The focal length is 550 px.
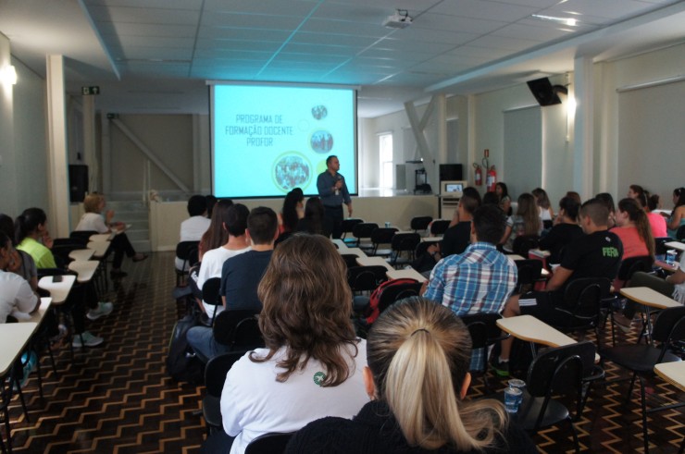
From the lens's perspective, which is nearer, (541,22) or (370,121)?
(541,22)

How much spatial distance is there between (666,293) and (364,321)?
2474 mm

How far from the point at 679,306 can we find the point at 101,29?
21.9 feet

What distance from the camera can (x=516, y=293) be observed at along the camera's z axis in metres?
5.18

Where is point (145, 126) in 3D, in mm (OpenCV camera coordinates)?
(-6210, -3185, 17469)

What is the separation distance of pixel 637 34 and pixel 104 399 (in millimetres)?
7244

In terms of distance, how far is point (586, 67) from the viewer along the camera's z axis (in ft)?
27.9

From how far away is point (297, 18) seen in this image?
641 centimetres

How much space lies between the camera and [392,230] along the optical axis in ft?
24.9

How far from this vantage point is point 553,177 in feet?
35.3

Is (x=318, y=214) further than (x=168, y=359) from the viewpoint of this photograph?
Yes

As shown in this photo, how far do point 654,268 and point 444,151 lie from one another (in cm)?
758

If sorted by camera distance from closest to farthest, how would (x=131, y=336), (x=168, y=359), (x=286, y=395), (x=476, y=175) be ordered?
(x=286, y=395), (x=168, y=359), (x=131, y=336), (x=476, y=175)

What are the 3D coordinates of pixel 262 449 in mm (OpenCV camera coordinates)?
(-234, 652, 1618)

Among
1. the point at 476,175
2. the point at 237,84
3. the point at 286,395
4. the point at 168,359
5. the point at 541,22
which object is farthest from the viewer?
the point at 476,175

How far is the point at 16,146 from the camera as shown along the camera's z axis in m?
7.66

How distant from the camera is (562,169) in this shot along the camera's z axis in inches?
412

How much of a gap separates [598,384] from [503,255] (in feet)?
4.45

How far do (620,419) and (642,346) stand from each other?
49cm

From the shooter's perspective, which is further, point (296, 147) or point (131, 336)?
point (296, 147)

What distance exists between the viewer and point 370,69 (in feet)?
31.8

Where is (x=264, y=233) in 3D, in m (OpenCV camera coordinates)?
(-0.45, 0.04, 3.16)

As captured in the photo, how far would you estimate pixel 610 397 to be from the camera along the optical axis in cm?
376
